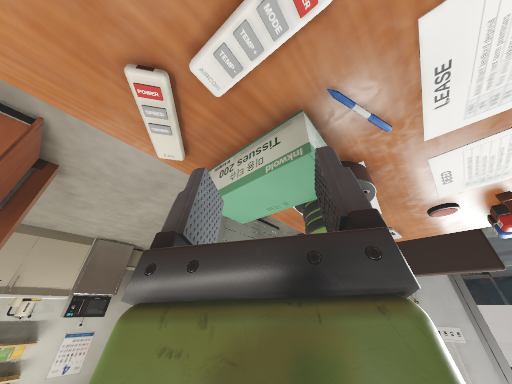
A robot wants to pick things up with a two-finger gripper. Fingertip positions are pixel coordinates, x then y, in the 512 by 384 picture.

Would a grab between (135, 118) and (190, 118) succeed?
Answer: Yes

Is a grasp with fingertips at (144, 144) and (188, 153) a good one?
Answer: No

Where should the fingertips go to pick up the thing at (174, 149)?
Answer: [[139, 116], [186, 123]]

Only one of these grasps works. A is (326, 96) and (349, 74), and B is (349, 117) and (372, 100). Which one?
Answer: B

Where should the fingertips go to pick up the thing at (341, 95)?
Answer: [[351, 119], [371, 101]]

